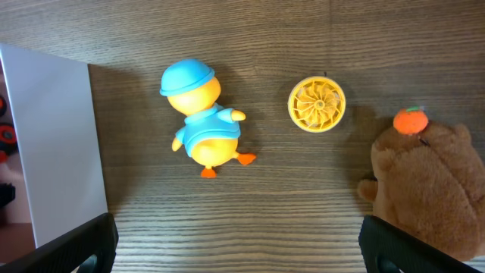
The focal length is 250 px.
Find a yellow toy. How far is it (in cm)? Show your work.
Position in the image: (209, 133)
Endpoints: (189, 59), (217, 165)
Apparent span = √((217 − 189)² + (165 − 59)²) = 110 px
Actual span ≈ 10.0 cm
Depth = focal length × actual span ÷ apparent span = 250 × 10.0 ÷ 110 = 22.7 cm
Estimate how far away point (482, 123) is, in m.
0.233
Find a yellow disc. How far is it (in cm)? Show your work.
Position in the image: (317, 97)
Endpoints: (288, 104), (345, 104)
Apparent span = 345 − 288 = 57 px
Actual span ≈ 5.1 cm
Depth = focal length × actual span ÷ apparent span = 250 × 5.1 ÷ 57 = 22.4 cm
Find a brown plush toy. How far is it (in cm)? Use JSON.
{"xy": [425, 193], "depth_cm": 17.7}
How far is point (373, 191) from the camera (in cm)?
24.0
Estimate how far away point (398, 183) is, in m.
0.194
